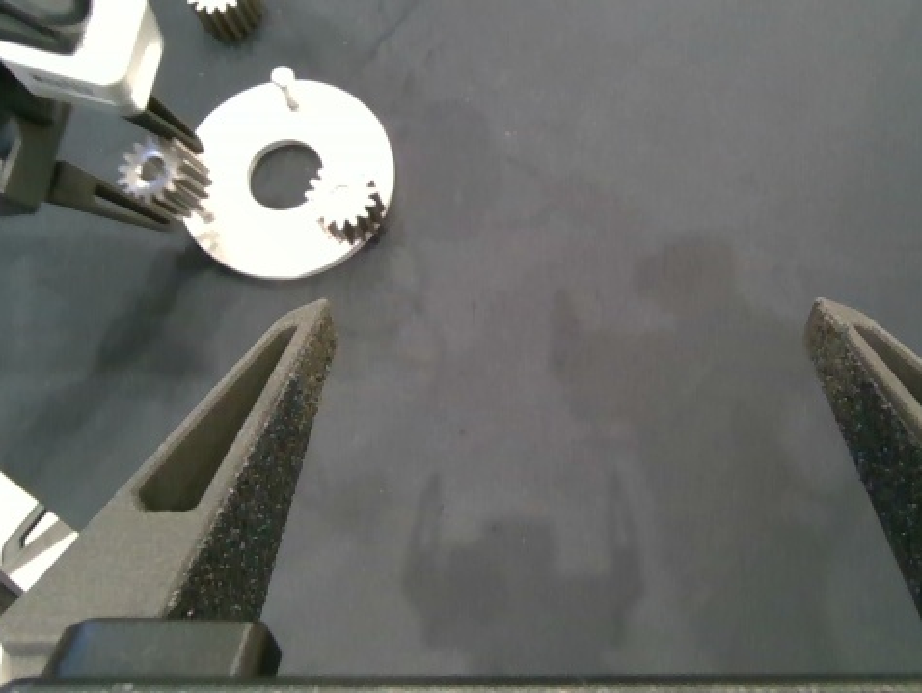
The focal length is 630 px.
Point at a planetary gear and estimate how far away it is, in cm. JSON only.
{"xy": [342, 194], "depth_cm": 39.1}
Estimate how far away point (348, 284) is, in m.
0.39
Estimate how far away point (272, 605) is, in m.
0.35
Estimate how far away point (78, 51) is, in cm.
22.7
